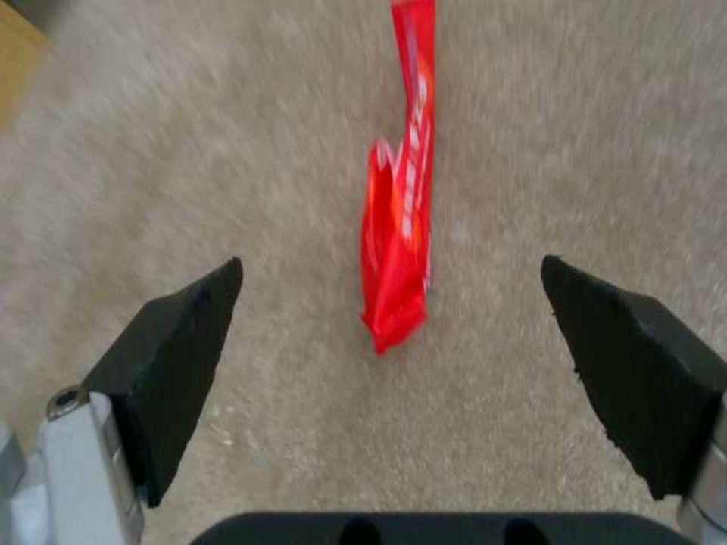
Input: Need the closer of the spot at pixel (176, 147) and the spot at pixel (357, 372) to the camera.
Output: the spot at pixel (357, 372)
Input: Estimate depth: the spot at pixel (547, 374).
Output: ~10.3 inches
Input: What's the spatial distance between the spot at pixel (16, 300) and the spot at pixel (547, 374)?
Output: ~22.3 inches
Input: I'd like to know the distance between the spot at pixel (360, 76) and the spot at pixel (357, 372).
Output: ~8.0 inches
